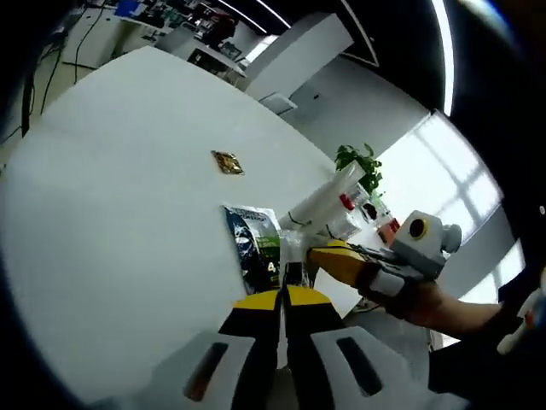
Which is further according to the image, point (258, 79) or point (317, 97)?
point (317, 97)

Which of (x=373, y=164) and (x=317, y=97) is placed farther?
(x=317, y=97)

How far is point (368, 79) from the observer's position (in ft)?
8.156

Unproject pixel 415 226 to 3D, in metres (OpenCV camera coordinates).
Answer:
(0.166, 0.027, 0.169)

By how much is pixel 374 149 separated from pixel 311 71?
67.02 inches

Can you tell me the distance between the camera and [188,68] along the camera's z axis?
0.581 meters

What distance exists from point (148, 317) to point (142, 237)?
0.085 m

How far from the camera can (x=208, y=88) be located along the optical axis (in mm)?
579

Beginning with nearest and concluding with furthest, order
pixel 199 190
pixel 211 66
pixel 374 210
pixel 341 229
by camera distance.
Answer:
pixel 199 190 → pixel 341 229 → pixel 374 210 → pixel 211 66

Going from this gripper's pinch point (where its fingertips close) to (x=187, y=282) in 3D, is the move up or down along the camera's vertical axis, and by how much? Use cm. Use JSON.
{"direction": "down", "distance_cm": 3.2}

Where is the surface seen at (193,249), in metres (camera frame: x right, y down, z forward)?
(-0.099, 0.054, 0.192)

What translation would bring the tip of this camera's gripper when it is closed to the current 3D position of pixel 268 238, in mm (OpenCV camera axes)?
(-12, 7, 174)

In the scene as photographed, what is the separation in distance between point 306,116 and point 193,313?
360.2 centimetres

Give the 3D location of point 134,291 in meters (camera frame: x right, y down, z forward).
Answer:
(-0.132, 0.081, 0.112)

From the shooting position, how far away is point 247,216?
0.297 m

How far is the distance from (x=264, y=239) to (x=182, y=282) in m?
0.157

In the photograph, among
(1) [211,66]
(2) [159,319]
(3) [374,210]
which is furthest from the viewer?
(1) [211,66]

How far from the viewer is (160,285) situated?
137 millimetres

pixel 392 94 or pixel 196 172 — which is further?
pixel 392 94

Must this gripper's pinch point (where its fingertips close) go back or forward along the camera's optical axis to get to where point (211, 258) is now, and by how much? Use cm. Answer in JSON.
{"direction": "forward", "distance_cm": 7.9}

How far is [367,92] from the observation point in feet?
8.183

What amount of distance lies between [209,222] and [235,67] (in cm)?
280.4

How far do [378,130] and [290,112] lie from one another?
1862 mm

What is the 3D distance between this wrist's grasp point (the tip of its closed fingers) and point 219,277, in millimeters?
103

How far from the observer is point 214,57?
160.4 centimetres

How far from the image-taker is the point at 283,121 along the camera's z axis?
1.208 m

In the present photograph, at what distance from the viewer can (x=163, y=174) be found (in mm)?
220
